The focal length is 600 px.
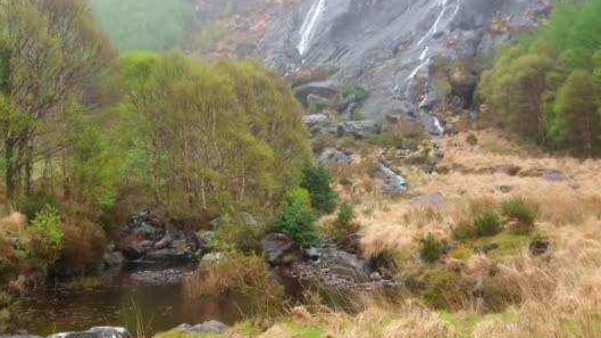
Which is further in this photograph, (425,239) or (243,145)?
(243,145)

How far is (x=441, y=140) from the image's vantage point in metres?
64.0

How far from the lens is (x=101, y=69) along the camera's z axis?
99.7ft

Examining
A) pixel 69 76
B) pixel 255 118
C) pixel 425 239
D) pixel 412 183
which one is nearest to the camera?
pixel 425 239

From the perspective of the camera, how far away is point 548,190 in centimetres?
2960

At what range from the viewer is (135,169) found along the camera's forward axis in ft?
100

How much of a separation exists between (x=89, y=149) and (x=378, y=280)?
1494 centimetres

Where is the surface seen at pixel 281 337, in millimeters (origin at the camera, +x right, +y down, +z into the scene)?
(-291, 2532, 9071)

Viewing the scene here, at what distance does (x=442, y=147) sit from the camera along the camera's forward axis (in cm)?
6049

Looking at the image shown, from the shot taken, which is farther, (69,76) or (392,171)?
(392,171)

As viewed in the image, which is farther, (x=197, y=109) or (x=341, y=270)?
(x=197, y=109)

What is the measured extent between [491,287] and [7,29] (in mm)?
22500

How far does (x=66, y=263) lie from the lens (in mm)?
23196

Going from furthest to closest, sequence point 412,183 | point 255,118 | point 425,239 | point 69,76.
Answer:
point 412,183 > point 255,118 > point 69,76 > point 425,239

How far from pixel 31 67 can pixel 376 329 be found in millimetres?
23013

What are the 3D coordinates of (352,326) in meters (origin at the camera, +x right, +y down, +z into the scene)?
(0.83, 2.50, 9.61)

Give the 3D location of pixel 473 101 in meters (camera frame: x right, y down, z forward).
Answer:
(21.48, -8.34, 74.51)

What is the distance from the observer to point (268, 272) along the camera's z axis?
22378 millimetres

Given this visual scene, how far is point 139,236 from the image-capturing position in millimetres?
30584

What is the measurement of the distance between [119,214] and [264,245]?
777 centimetres

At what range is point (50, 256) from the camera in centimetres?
2142

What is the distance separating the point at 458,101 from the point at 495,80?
1486 centimetres

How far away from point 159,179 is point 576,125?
32.8 m
